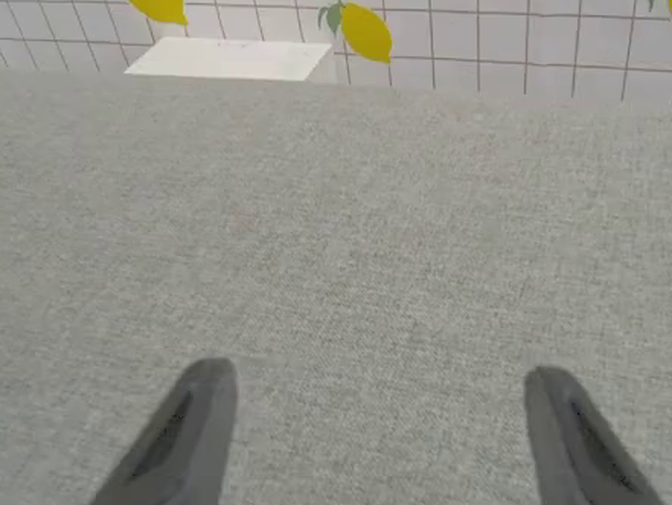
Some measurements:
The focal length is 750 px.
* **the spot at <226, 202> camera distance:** 23.4 centimeters
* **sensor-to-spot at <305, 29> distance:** 84.9 centimeters
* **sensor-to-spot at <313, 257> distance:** 20.6 centimeters
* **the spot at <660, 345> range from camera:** 16.5 centimeters
